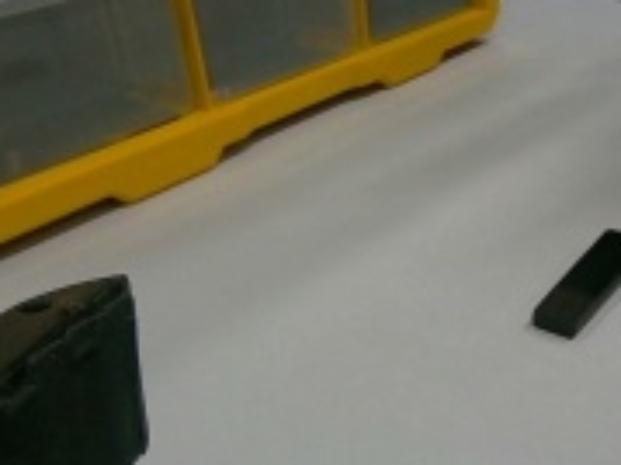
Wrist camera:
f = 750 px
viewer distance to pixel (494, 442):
8 inches.
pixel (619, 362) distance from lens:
9 inches.
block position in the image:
(591, 282)
